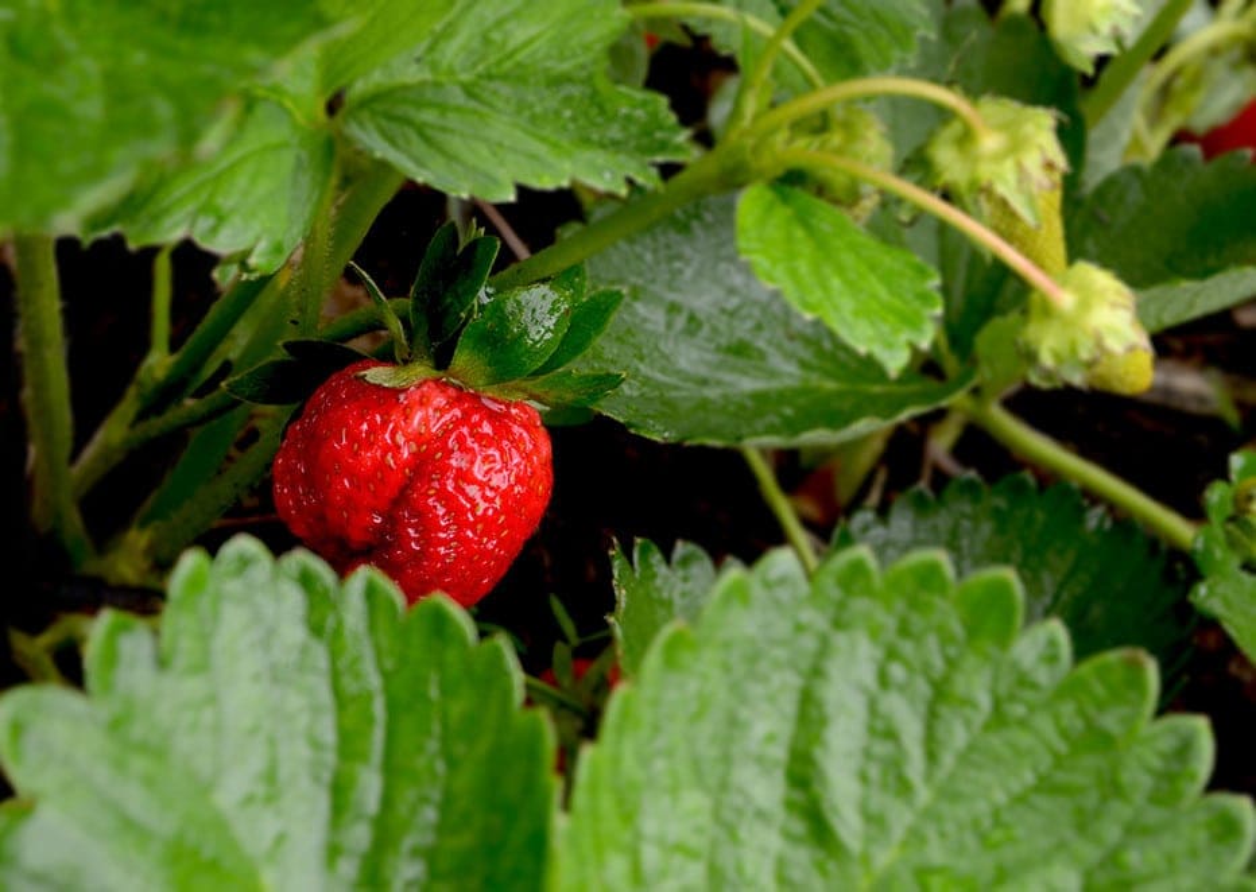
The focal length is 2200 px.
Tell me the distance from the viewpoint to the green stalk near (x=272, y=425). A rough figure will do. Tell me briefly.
Approximately 12 inches.
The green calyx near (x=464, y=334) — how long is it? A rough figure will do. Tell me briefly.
Around 2 inches long.
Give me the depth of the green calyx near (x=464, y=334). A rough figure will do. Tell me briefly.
It's roughly 11 inches from the lens.
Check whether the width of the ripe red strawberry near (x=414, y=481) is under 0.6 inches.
No
